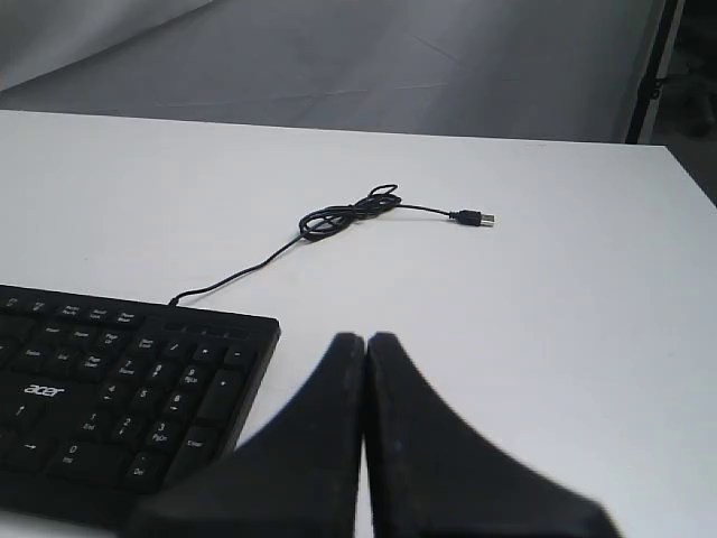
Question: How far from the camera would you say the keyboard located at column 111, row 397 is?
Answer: 28.1 cm

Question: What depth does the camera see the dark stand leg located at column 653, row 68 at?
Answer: 93.5 cm

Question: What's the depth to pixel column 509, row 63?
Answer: 99.0 cm

